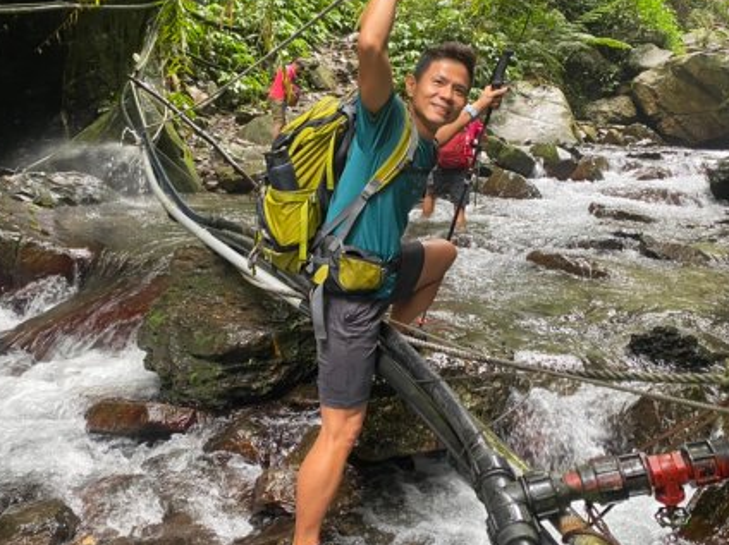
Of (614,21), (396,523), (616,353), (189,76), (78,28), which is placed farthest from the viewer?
(614,21)

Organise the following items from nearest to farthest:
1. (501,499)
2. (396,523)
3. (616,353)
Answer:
(501,499) < (396,523) < (616,353)

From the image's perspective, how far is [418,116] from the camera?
301 centimetres

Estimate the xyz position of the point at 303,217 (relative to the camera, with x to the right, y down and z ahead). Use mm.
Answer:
(-277, -251, 3048)

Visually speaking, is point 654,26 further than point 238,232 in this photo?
Yes

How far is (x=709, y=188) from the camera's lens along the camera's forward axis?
13340mm

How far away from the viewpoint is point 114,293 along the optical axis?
20.6 ft

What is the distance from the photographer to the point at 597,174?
1457cm

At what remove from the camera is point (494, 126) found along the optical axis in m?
16.6

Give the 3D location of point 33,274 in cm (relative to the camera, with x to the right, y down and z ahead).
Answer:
(-338, 2, 684)

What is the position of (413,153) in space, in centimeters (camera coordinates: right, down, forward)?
(21, -51, 289)

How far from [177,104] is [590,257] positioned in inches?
240

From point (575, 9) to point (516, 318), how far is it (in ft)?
60.4

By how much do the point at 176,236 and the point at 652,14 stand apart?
1972 cm

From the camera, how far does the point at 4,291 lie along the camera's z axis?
266 inches

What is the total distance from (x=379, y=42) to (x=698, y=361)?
4.23 meters

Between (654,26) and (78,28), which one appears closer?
(78,28)

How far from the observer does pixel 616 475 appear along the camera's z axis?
2.26 metres

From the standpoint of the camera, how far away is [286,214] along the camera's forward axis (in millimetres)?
3073

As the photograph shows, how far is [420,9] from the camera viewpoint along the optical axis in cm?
1849

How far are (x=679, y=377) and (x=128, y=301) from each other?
496 cm

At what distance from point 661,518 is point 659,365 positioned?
88.9 inches

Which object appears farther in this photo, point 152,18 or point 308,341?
point 152,18
